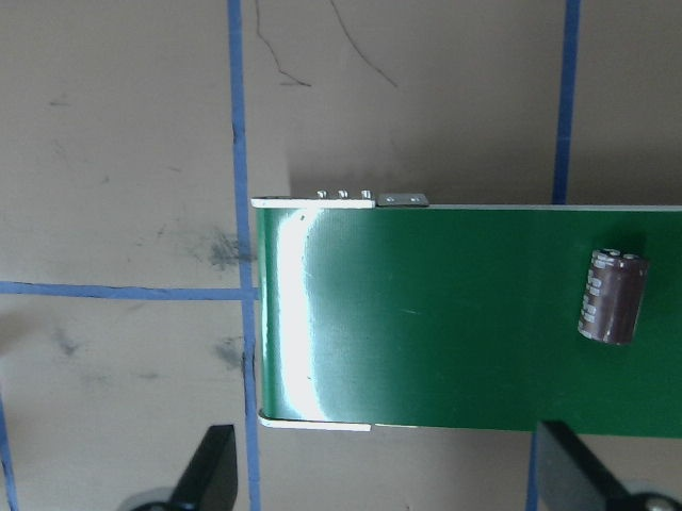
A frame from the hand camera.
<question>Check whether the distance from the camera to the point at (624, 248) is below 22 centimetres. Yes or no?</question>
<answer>No</answer>
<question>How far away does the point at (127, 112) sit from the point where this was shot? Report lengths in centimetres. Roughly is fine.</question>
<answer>~39 centimetres</answer>
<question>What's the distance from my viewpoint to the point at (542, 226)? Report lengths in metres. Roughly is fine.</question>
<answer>~0.31 metres</answer>
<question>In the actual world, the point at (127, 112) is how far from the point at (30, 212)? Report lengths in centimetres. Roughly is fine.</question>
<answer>~12 centimetres</answer>
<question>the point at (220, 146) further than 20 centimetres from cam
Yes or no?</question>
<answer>Yes</answer>
